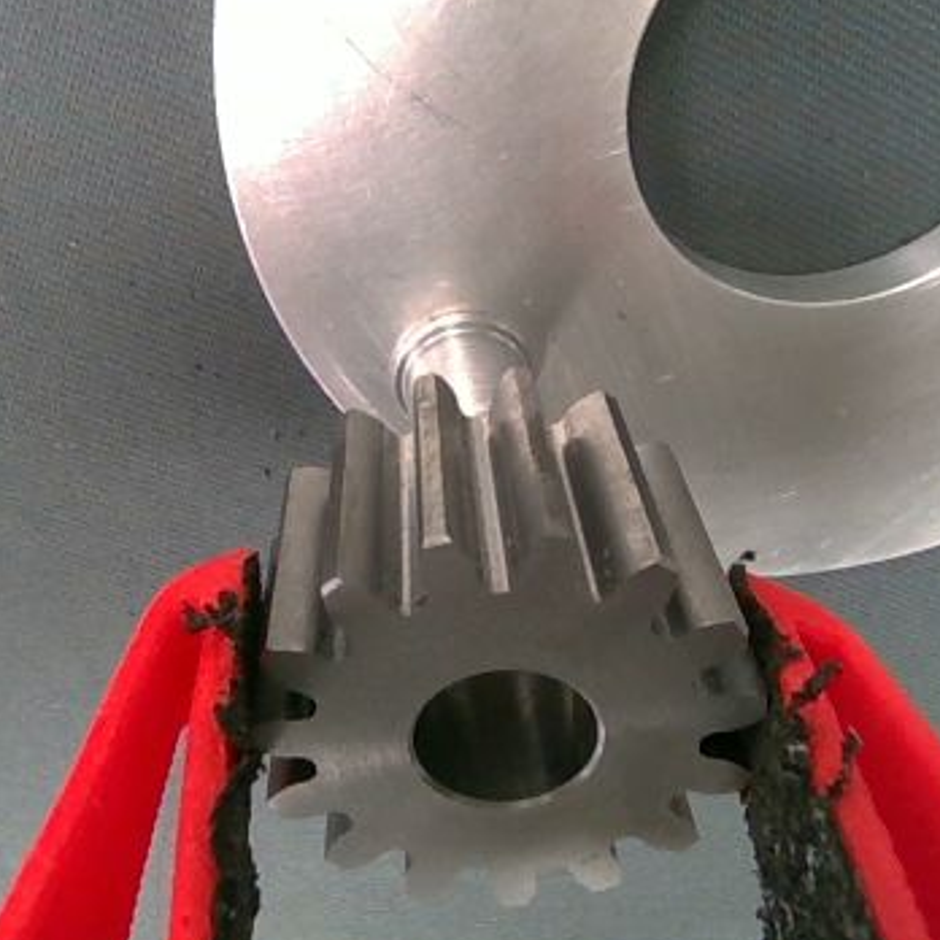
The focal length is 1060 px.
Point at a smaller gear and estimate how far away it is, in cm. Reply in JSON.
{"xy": [509, 655], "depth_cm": 8.1}
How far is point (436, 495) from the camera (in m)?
0.081
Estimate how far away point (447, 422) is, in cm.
9.0
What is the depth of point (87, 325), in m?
0.133
